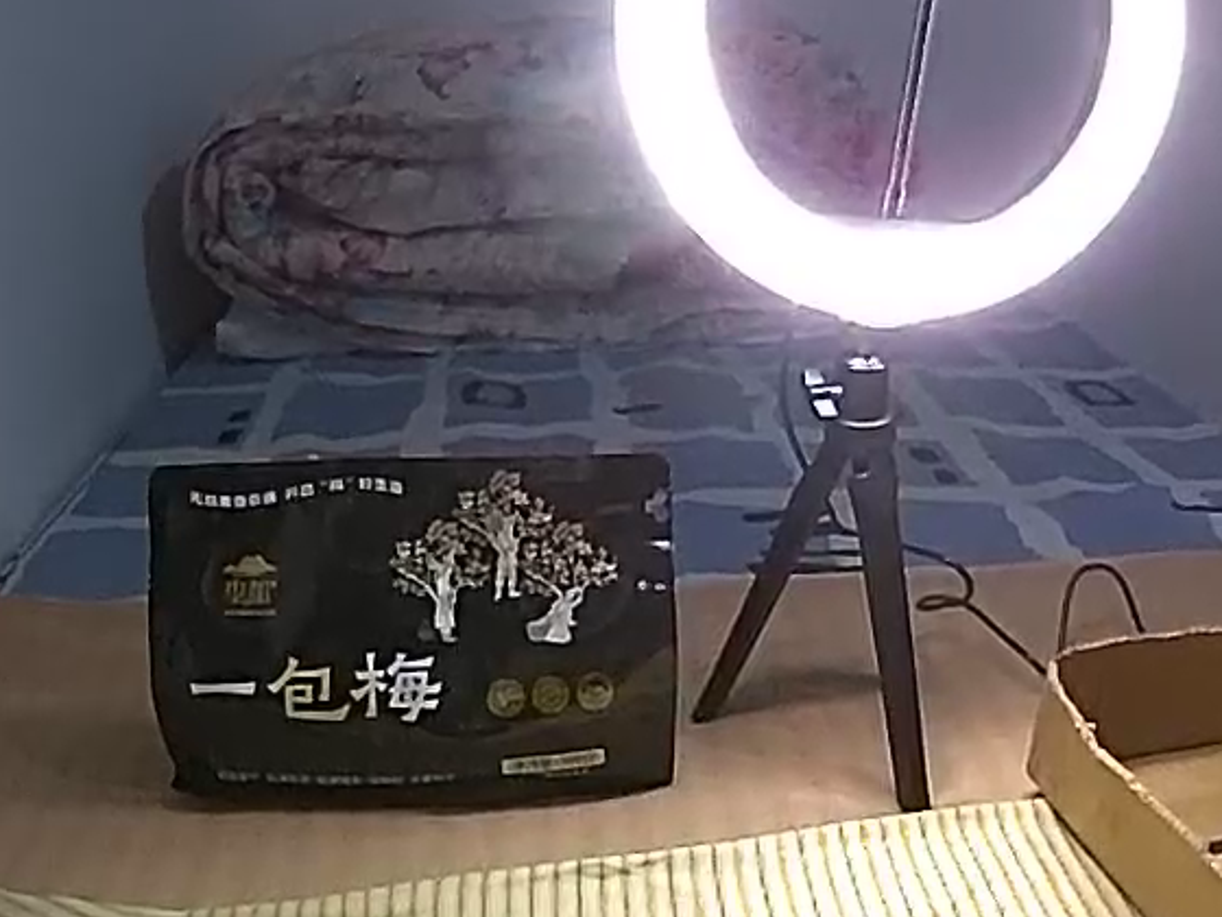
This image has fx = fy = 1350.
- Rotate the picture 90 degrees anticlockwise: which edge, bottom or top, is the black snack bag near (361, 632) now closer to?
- Bottom.
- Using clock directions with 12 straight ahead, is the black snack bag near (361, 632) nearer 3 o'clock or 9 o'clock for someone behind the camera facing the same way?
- 9 o'clock.
